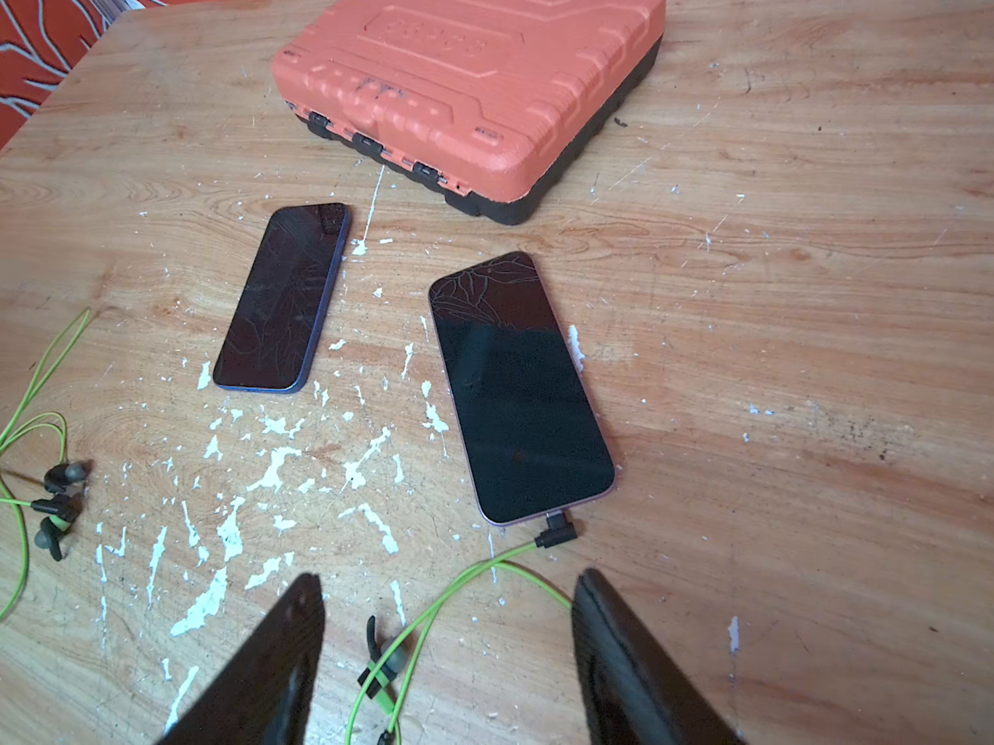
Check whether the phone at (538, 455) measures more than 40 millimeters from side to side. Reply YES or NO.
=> YES
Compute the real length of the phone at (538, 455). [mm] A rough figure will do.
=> 147 millimeters
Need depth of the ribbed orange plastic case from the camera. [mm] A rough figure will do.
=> 298 millimeters
